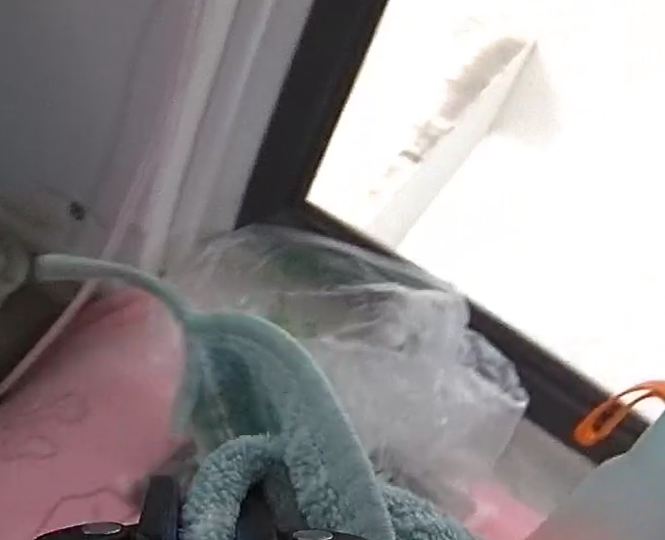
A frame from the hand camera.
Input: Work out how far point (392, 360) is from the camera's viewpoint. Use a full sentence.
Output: The z-distance from the camera to point (392, 360) is 39.0cm.
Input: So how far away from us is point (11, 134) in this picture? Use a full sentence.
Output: The depth at point (11, 134) is 52.3cm.
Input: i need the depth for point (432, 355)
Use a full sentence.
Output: The depth of point (432, 355) is 39.4cm.
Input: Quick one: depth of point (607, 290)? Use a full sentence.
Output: The estimated depth of point (607, 290) from the camera is 52.5cm.
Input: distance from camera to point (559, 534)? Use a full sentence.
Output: The camera is separated from point (559, 534) by 37.5cm.
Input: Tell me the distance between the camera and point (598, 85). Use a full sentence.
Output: From the lens, point (598, 85) is about 47.0cm away.
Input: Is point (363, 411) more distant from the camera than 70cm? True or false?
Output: False.
